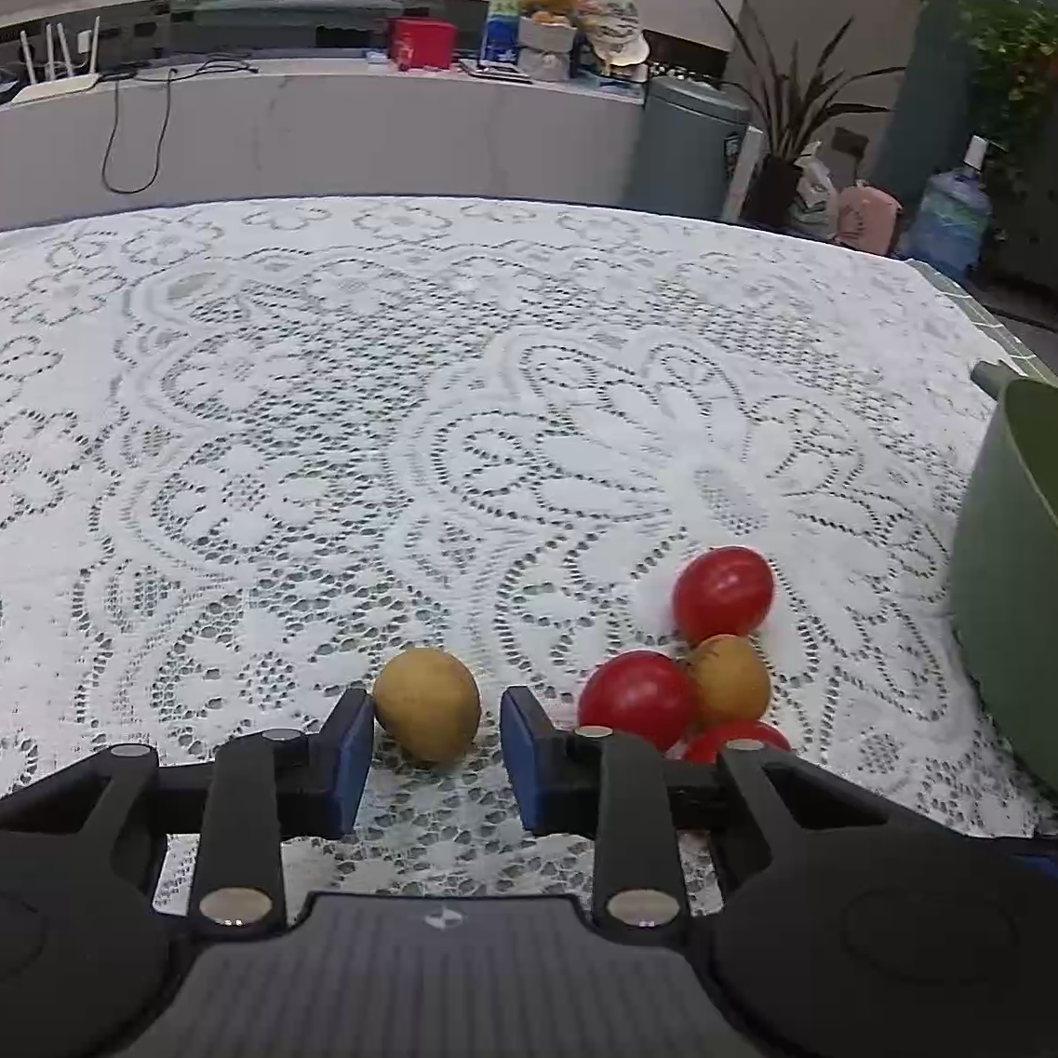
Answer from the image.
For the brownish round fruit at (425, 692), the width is 1.1 inches.
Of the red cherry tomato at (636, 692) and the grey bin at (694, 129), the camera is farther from the grey bin.
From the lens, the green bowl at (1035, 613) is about 6.0 inches away.
